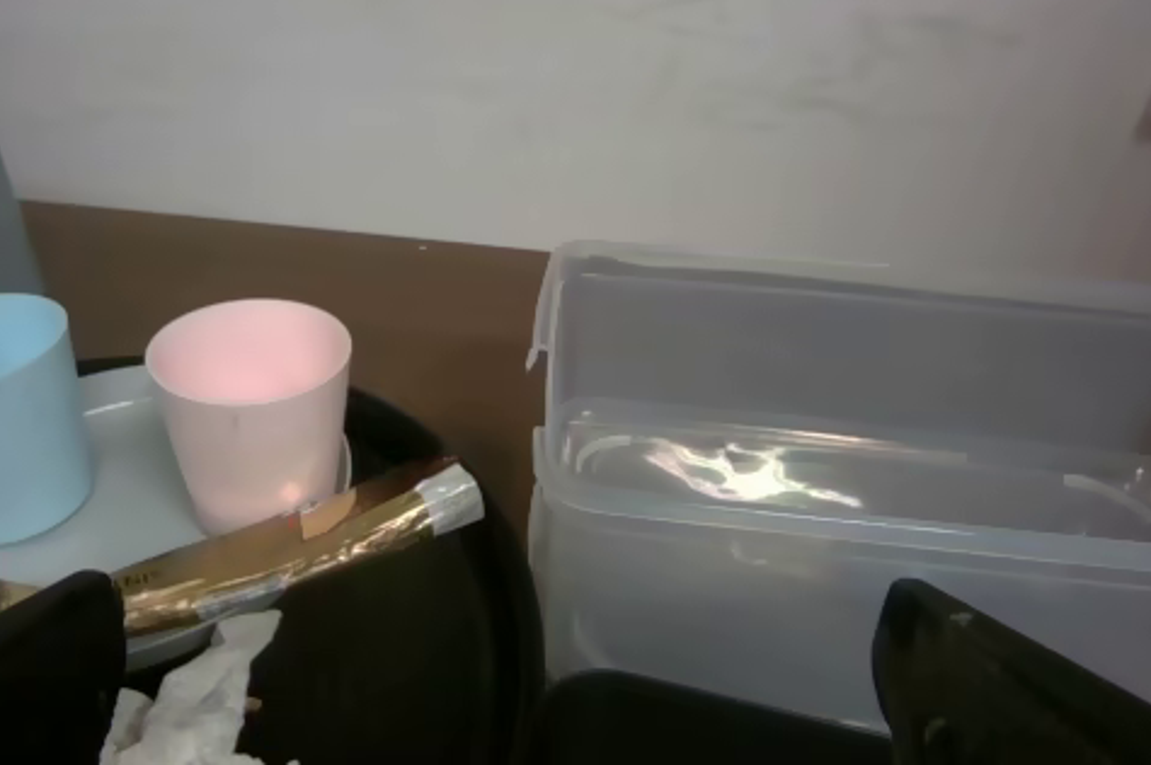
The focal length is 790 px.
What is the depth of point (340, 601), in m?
0.305
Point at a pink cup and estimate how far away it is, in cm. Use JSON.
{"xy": [250, 357], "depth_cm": 33.2}
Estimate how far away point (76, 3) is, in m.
0.596
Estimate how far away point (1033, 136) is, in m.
0.532
